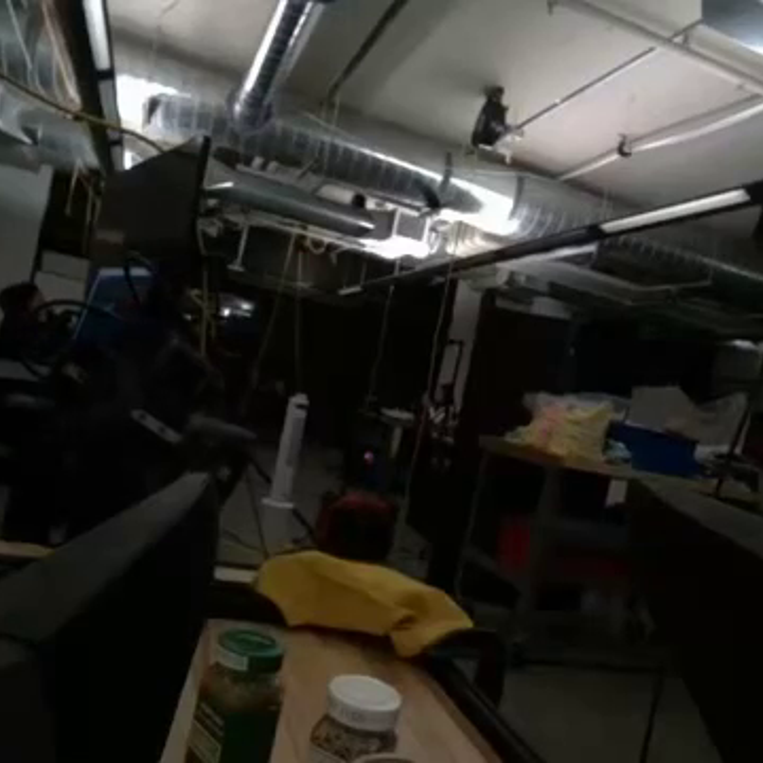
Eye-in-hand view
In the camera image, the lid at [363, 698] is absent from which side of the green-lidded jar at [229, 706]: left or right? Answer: Left.
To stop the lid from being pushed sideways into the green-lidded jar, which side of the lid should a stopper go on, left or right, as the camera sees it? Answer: Left.
